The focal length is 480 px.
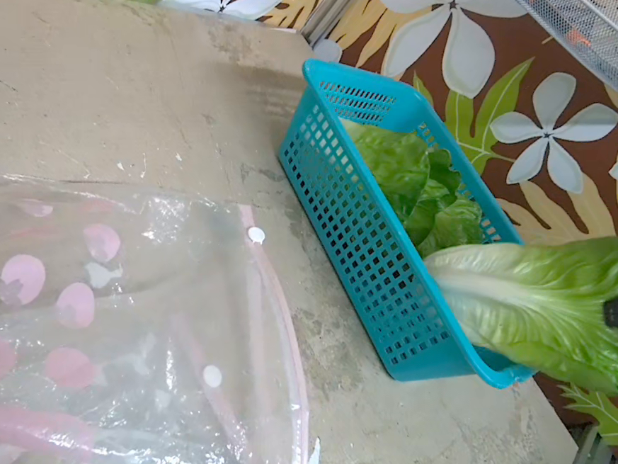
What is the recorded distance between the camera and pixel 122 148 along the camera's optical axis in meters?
0.419

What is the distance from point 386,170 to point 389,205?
0.162ft

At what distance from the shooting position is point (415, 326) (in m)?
0.461

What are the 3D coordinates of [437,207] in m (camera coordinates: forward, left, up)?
(0.531, -0.128, 0.024)

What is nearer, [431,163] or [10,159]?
[10,159]

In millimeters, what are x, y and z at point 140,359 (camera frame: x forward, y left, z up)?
(325, 122, -86)

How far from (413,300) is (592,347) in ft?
0.431

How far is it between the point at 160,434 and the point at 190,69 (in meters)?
0.407

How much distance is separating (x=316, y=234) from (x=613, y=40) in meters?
0.396

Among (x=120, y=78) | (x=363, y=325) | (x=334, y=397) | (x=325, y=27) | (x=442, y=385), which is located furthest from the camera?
(x=325, y=27)

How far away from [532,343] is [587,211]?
1.217ft

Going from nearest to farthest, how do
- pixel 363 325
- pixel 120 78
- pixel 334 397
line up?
pixel 334 397, pixel 120 78, pixel 363 325

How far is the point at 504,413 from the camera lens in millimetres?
616

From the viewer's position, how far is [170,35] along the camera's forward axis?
572 mm

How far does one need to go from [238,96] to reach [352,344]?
317 millimetres

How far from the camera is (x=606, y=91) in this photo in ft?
2.262

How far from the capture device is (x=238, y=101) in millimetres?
596

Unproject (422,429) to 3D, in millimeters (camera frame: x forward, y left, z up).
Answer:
(498, -108, -184)

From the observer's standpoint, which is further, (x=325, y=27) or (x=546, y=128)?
(x=325, y=27)

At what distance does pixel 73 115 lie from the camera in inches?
15.79

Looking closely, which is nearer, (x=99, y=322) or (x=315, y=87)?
(x=99, y=322)

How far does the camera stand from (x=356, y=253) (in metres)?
0.501

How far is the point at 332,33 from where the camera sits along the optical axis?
912 mm
